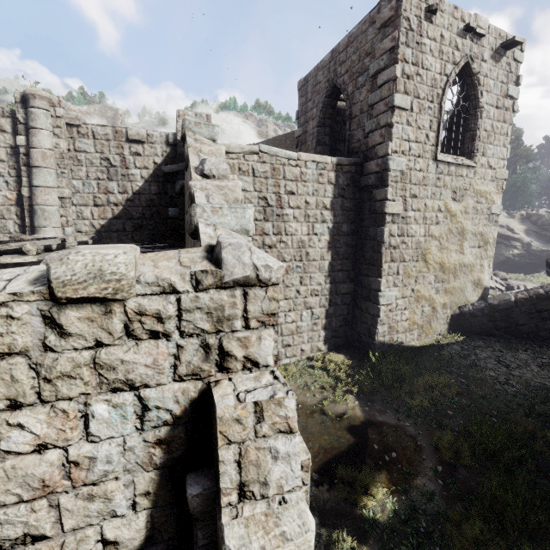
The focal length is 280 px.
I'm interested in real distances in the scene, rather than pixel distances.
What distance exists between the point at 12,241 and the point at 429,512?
12.3 meters

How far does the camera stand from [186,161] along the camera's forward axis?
5832 millimetres

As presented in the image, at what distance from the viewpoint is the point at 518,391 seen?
7.68 meters

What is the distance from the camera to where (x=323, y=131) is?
37.4ft

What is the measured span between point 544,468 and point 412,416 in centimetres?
252

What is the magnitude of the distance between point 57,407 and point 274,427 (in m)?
2.01

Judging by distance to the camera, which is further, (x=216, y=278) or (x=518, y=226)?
(x=518, y=226)

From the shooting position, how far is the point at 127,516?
2898 millimetres

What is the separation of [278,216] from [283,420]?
6.61 metres

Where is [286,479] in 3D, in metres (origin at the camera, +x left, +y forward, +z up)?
(-0.11, 2.61, -1.94)

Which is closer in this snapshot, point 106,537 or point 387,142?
point 106,537

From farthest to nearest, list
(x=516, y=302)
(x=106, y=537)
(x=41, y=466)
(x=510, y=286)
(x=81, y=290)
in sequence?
(x=510, y=286), (x=516, y=302), (x=106, y=537), (x=41, y=466), (x=81, y=290)

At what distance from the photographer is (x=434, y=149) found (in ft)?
29.2

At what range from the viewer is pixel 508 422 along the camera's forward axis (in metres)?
6.60

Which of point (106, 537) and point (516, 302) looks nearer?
point (106, 537)

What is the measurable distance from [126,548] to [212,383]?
79.7 inches

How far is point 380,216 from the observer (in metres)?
8.70

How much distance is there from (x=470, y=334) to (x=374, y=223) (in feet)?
19.8

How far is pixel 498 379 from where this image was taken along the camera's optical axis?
8.27 metres

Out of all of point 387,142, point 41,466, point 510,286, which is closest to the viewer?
point 41,466

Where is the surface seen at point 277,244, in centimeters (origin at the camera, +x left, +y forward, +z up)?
(-7, 856, 95)

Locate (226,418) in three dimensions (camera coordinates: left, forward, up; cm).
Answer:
(45, 253, -132)

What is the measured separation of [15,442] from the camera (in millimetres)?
2461
